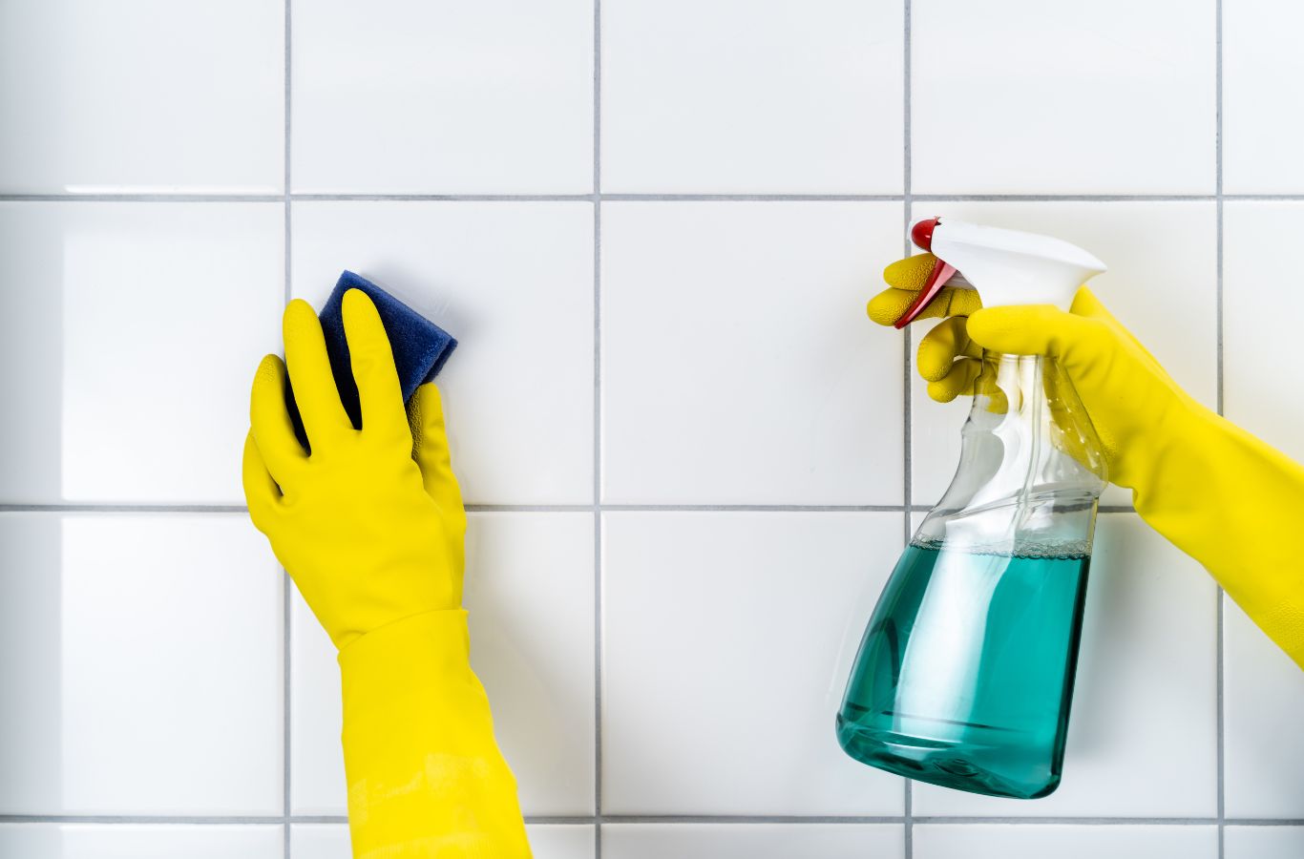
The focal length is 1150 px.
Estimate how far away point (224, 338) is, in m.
0.615
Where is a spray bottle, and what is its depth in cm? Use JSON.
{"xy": [990, 555], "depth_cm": 53.6}
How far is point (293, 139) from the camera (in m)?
0.613
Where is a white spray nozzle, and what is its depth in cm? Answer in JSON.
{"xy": [1000, 264], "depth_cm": 53.0}
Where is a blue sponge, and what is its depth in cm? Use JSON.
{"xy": [405, 343], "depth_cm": 58.8}
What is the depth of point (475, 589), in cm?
61.6
